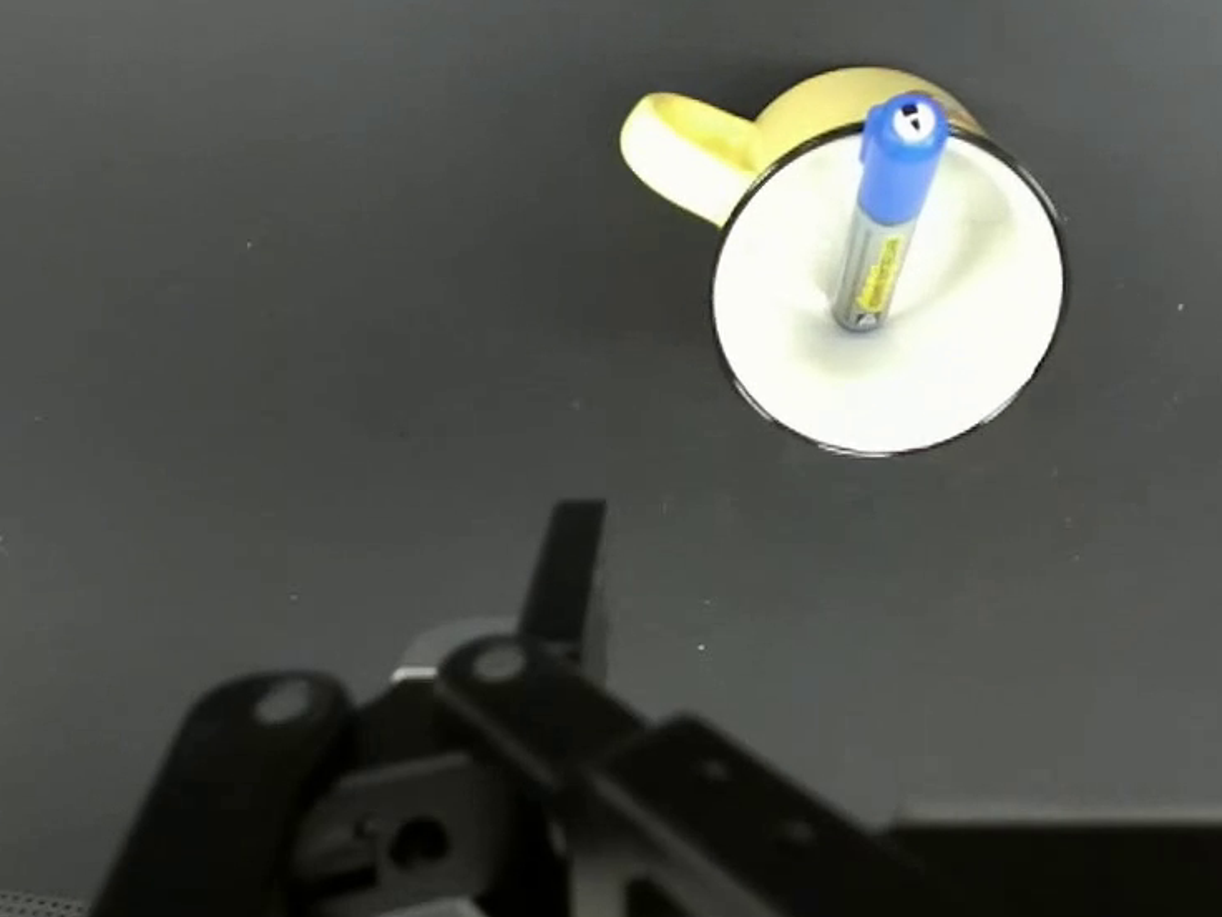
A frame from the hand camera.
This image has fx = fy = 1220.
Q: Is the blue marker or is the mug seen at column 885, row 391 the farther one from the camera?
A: The mug
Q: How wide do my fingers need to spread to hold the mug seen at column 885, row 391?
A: 88 mm
